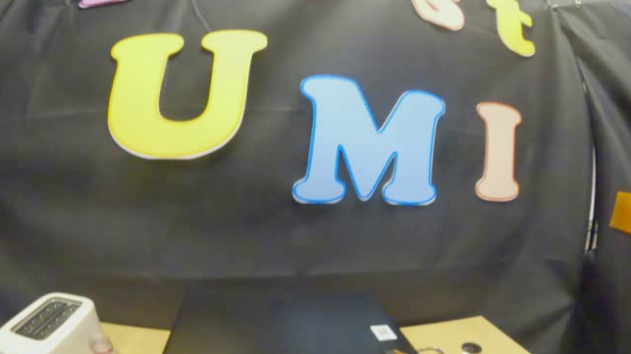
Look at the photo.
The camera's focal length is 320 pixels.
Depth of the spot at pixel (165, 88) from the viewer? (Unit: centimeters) 59.2cm
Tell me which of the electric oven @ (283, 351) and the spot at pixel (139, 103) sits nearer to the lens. the electric oven @ (283, 351)
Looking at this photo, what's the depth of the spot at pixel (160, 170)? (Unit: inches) 23.0in
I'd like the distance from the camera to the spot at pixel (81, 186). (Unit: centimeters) 53.8cm
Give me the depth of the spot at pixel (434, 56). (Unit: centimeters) 72.2cm
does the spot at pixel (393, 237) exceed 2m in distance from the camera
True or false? false
